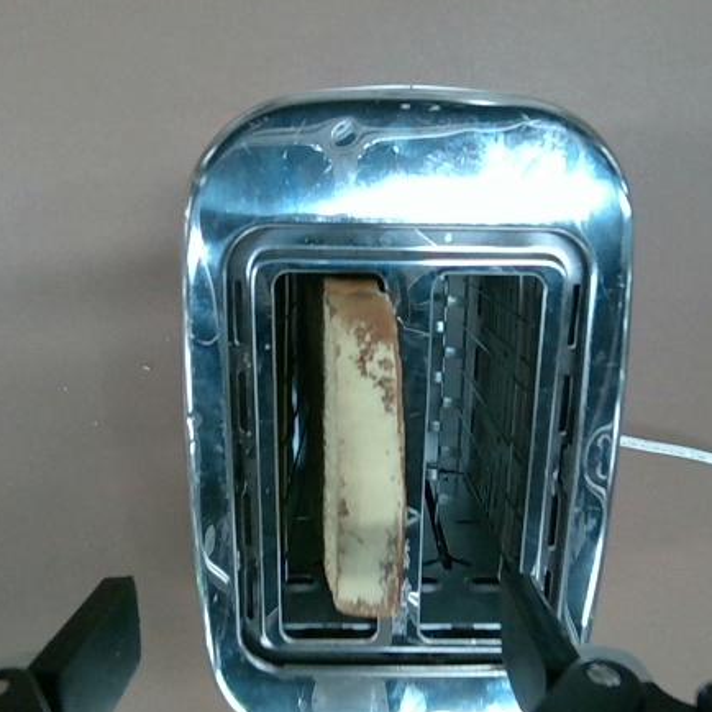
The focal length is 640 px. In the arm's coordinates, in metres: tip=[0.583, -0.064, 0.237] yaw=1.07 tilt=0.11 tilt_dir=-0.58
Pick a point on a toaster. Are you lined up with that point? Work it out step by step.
Toaster: pixel (479, 202)
Spot straight below the gripper: (323, 550)
Offset right in the picture ~ 0.049 m
Offset up in the picture ~ 0.098 m
Picture right, in the arm's axes = (cos(yaw), sin(yaw)) = (cos(1.07), sin(1.07)) = (0.480, 0.877)
Picture up, in the arm's axes = (-sin(yaw), cos(yaw)) = (-0.877, 0.480)
Move = offset right * picture right + offset up * picture up = 0.049 * (0.480, 0.877) + 0.098 * (-0.877, 0.480) = (-0.062, 0.090) m
New position = tip + move = (0.583, -0.064) + (-0.062, 0.090) = (0.521, 0.026) m
Length of the move = sqrt((-0.062)**2 + 0.090**2) = 0.109 m
Lined up (within 0.02 m)? 0.109 >= 0.02, so no
